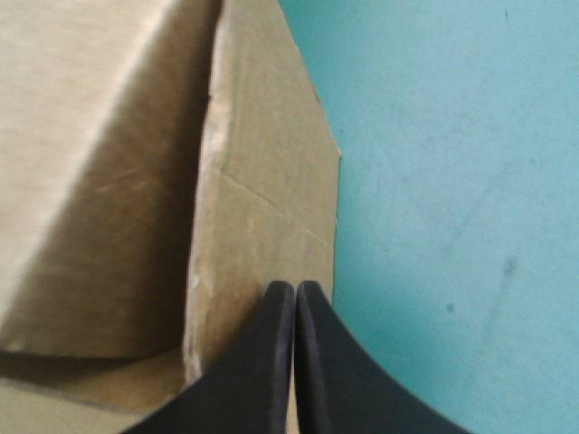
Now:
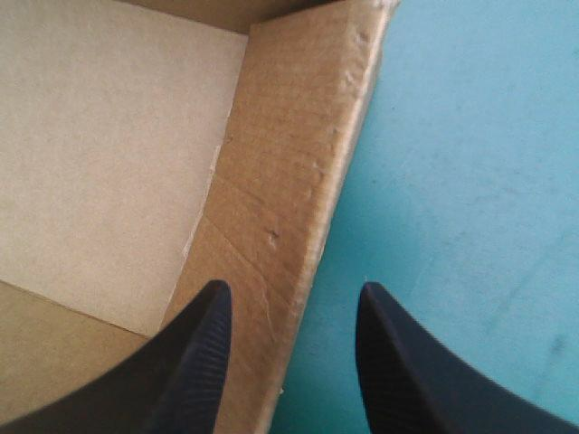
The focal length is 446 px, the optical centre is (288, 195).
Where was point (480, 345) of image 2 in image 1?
[438, 270]
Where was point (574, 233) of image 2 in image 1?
[516, 164]
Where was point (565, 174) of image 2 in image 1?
[505, 114]
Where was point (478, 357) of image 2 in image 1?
[436, 281]
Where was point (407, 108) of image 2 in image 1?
[367, 69]
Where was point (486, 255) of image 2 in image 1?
[439, 188]
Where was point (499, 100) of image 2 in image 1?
[444, 57]
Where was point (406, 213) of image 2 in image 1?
[368, 156]
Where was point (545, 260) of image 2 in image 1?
[492, 189]
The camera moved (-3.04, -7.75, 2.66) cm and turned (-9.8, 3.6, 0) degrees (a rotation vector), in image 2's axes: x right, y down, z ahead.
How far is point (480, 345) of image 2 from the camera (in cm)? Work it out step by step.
In image 1: (438, 270)
Lens distortion: small
Without the rotation = (438, 270) rotated by (9.8, -3.6, 0) degrees = (406, 192)
Parallax in y = 192 - 345 = -153 px
Pixels from centre = 192 - 195 = -3 px
Depth = (focal length * move down - pixels from centre * move ahead) / parallax = (446 * (-7.75) - (-3) * 2.66) / (-153) = (-3456.5 - (-7.98)) / (-153) = -3448.52 / (-153) = 22.5 cm
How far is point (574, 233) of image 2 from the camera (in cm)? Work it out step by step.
In image 1: (516, 164)
Lens distortion: small
Without the rotation = (516, 164) rotated by (9.8, -3.6, 0) degrees = (487, 88)
Parallax in y = 88 - 233 = -145 px
Pixels from centre = 88 - 195 = -107 px
Depth = (focal length * move down - pixels from centre * move ahead) / parallax = (446 * (-7.75) - (-107) * 2.66) / (-145) = (-3456.5 - (-284.62)) / (-145) = -3171.88 / (-145) = 21.9 cm
